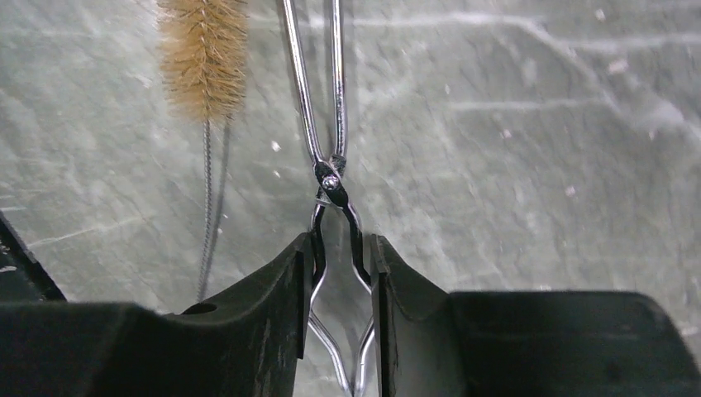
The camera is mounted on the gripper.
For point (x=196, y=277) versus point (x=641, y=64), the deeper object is point (x=196, y=277).
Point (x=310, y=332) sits 17 cm from the camera.
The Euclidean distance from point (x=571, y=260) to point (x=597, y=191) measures 3 cm.
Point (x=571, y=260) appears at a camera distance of 16 cm.
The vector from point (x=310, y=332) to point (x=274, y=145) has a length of 9 cm.
